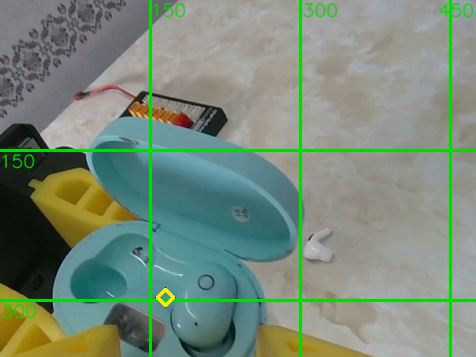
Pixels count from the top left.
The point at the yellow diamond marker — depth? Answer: Approximately 106 millimeters.
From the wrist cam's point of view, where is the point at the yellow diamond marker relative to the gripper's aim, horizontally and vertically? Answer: 6 millimeters left and 2 millimeters up.
